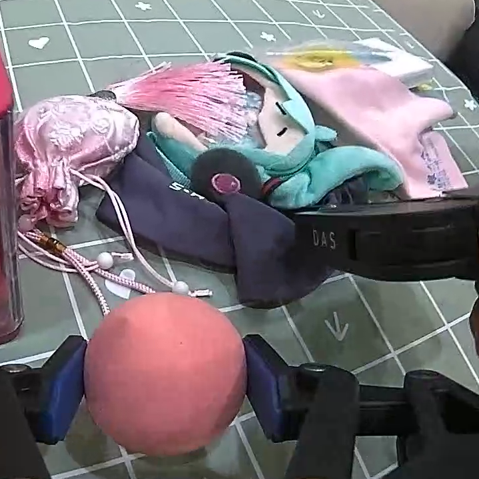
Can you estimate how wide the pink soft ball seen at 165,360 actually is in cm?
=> around 4.0 centimetres
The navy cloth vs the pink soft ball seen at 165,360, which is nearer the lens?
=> the pink soft ball
